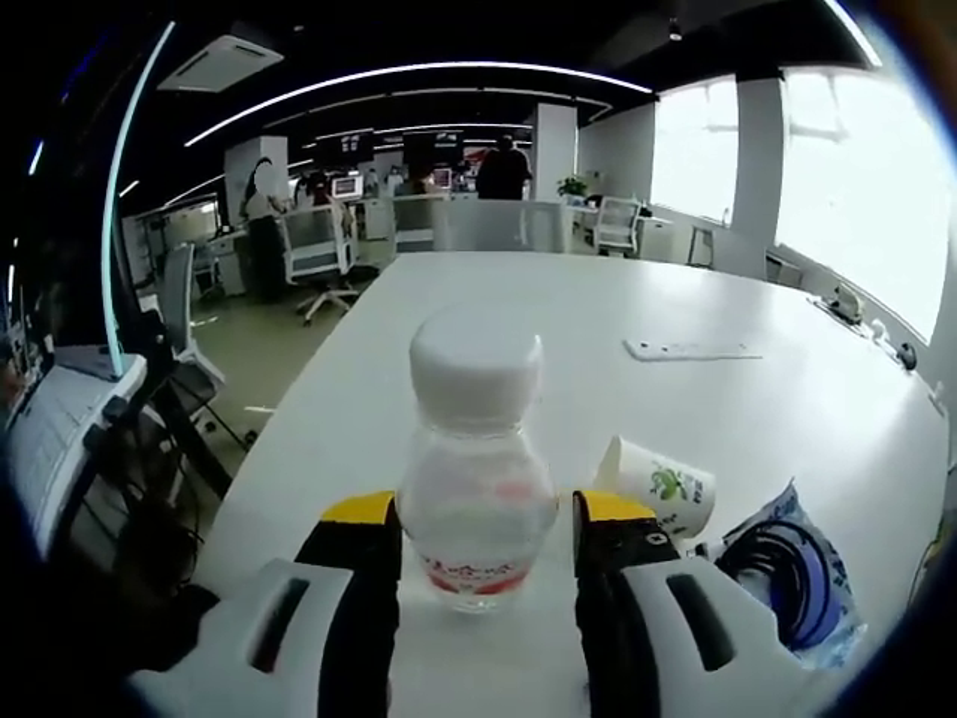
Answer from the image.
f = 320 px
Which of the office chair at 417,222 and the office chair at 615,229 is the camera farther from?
office chair at 615,229

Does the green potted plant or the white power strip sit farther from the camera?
green potted plant

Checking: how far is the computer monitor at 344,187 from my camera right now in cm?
264.6

